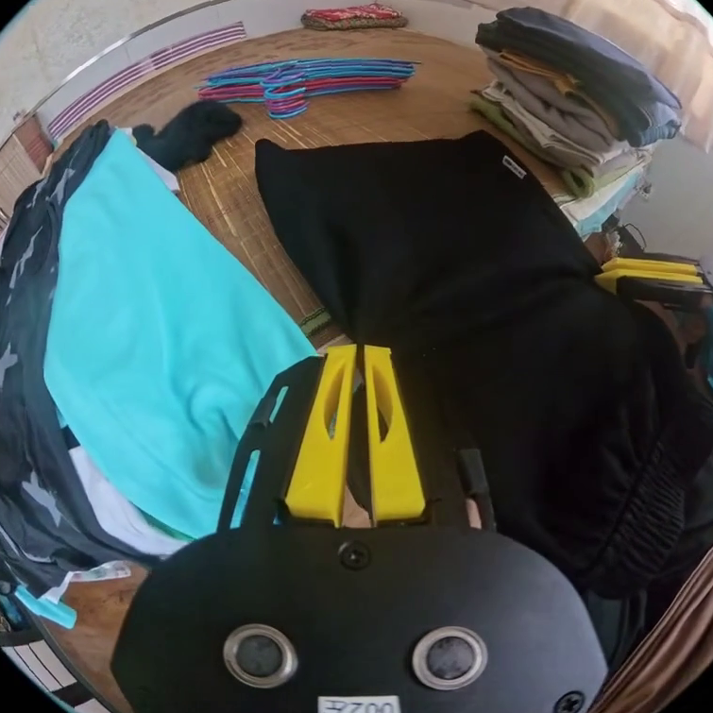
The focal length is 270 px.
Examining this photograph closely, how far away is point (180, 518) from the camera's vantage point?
5.24 inches

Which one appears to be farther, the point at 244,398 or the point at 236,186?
the point at 236,186

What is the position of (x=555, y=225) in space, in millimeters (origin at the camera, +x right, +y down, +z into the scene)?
(242, -158, 246)

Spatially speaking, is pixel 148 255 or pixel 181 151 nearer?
pixel 148 255

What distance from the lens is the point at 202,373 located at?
0.592ft

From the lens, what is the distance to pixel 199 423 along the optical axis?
0.16m

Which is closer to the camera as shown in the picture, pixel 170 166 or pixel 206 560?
pixel 206 560

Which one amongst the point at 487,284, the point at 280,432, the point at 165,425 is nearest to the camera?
the point at 280,432

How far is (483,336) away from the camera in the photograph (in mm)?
205

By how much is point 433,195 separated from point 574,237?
18.7 centimetres

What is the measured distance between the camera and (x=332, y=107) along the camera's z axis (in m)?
0.37

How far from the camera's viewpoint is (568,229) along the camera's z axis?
0.797 ft

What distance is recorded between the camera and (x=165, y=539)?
14.2 cm

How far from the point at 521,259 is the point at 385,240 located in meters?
0.14

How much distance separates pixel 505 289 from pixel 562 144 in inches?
15.05

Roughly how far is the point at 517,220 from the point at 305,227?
0.23 metres

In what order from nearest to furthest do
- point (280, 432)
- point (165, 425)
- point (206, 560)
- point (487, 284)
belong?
point (206, 560), point (280, 432), point (165, 425), point (487, 284)

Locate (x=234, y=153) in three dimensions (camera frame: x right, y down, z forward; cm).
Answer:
(-18.9, -30.6, 31.1)

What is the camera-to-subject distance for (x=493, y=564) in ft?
0.14

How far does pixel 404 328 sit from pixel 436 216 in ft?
0.43

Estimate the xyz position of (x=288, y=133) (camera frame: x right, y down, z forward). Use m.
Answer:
(-0.112, -0.351, 0.327)

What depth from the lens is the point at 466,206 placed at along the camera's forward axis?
25.2 cm

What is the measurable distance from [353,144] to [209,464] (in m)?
0.40
